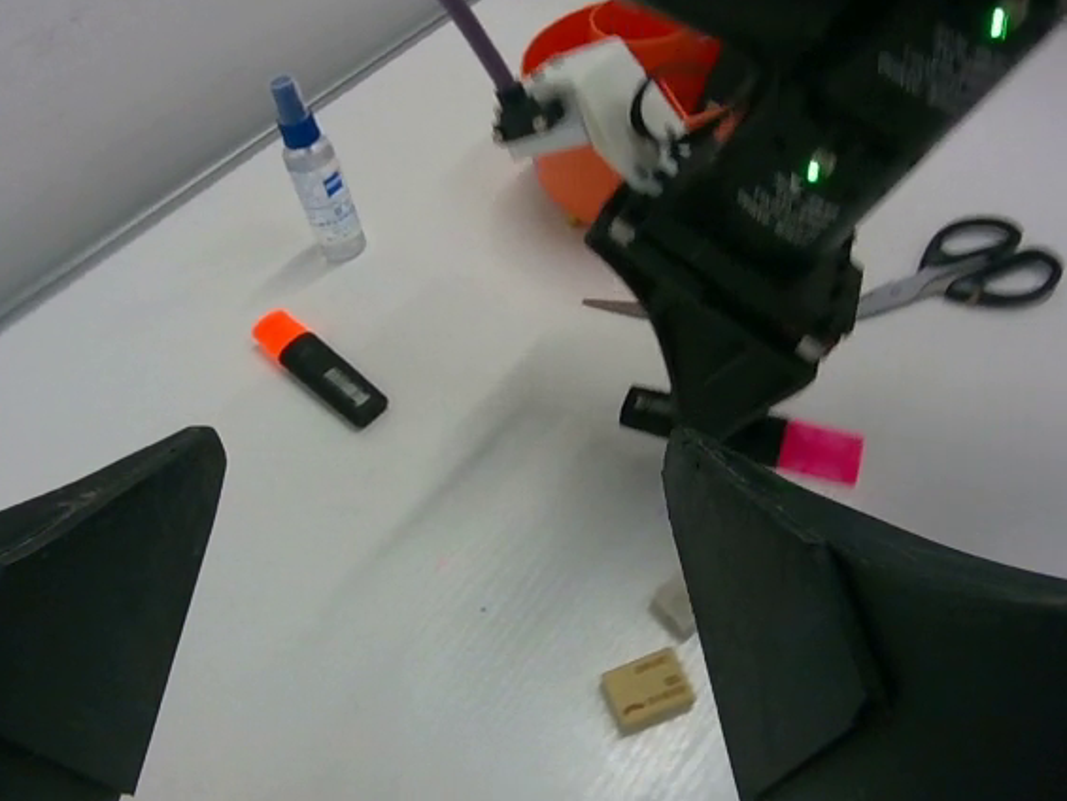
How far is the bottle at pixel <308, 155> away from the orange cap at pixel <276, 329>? 10.6 centimeters
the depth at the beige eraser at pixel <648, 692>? 29.5 centimeters
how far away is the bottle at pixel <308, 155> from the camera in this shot 44.1 centimeters
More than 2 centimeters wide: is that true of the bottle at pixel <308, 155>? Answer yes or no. yes
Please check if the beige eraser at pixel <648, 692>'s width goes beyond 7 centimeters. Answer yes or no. no
